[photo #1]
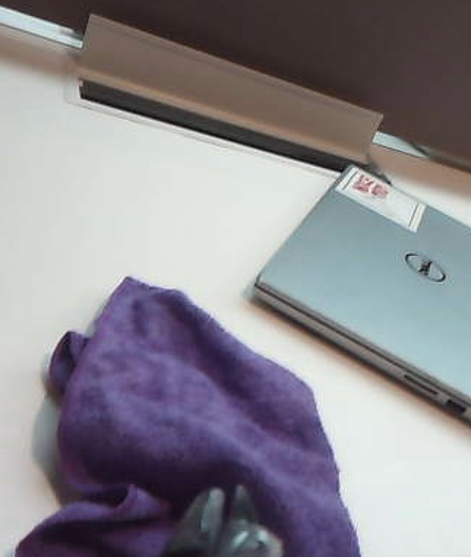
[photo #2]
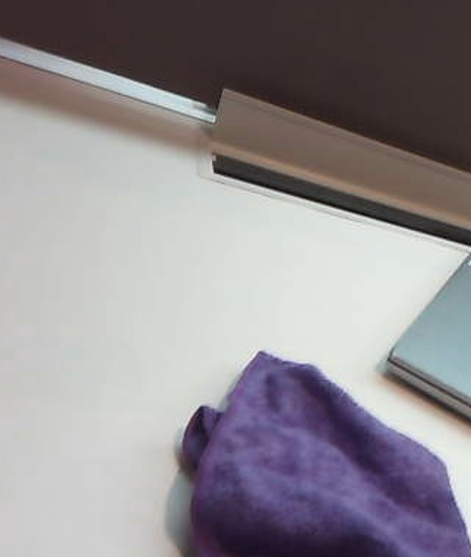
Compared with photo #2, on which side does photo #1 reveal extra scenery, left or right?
Right.

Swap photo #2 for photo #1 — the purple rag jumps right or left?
Left.

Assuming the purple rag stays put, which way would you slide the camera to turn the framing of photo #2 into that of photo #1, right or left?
Right.

